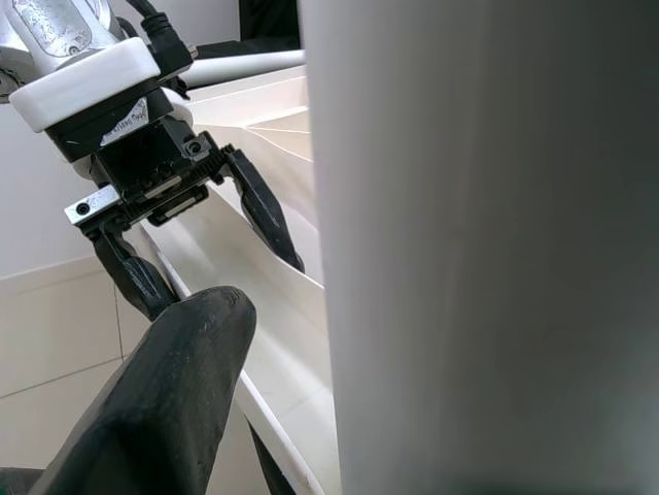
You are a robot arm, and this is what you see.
The actual distance between pixel (x=446, y=138) and pixel (x=443, y=76) is close to 0.8 inches.
In this photo, of pixel (x=466, y=273) and pixel (x=443, y=76), the one closer to the camera is pixel (x=443, y=76).
The scene depth at pixel (x=492, y=201) is 2.6 inches.
From pixel (x=466, y=273) to pixel (x=570, y=210) it is 1.2 inches.
Seen from the camera, pixel (x=446, y=138) lies at a depth of 3.2 inches.
